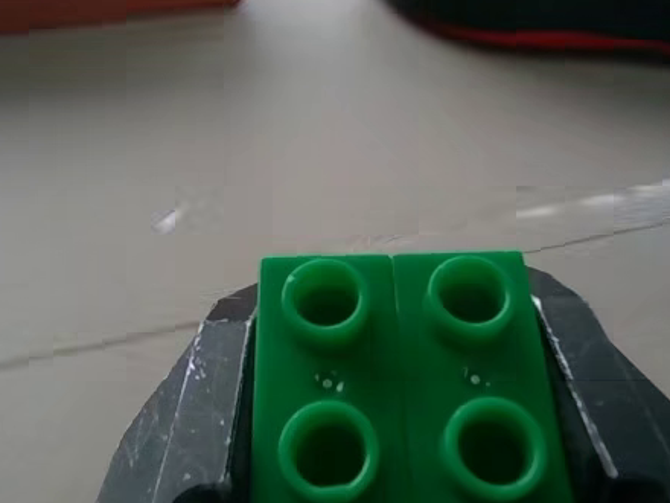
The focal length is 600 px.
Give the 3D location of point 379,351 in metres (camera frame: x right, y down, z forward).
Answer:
(0.005, 0.011, 0.069)

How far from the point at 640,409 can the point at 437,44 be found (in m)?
0.32

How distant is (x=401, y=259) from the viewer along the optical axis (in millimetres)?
75

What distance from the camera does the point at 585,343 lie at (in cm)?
7.0

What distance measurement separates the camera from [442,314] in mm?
69

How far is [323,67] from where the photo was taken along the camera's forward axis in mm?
327

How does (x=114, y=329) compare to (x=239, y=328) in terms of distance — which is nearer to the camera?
(x=239, y=328)

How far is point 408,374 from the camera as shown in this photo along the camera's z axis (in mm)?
67

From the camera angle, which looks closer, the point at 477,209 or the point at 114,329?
the point at 114,329

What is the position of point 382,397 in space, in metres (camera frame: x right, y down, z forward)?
(0.005, 0.016, 0.066)

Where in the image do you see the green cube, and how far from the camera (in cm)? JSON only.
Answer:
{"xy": [411, 397], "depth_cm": 6.6}

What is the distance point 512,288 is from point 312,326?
0.02 meters

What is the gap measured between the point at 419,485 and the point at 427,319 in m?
0.02

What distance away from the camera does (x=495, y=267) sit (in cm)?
7.2

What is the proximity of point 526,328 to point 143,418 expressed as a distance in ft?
0.14

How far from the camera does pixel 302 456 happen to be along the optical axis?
63mm

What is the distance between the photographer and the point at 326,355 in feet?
0.23

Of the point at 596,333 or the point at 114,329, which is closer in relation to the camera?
the point at 596,333
